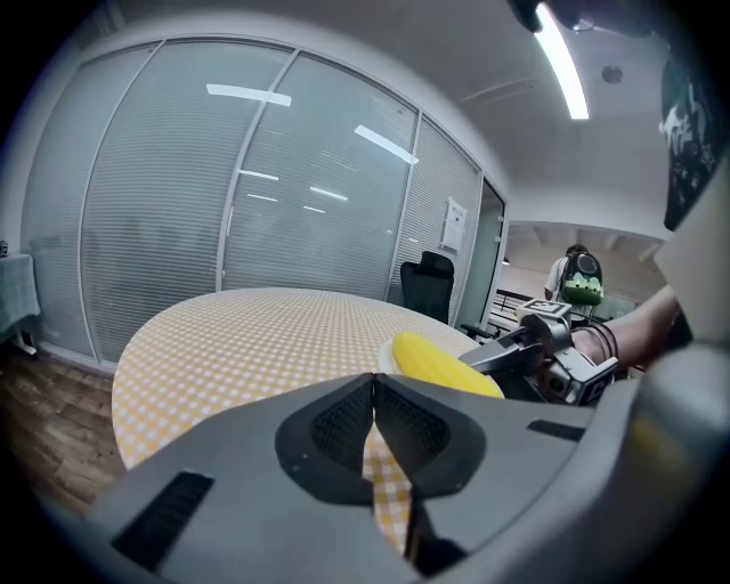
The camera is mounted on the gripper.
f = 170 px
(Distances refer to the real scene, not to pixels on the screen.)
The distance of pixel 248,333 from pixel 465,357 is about sixteen inches.
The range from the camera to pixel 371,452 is six inches.
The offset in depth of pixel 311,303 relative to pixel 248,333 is twelve inches.
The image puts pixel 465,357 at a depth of seven inches.
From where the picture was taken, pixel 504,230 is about eighty inches away.
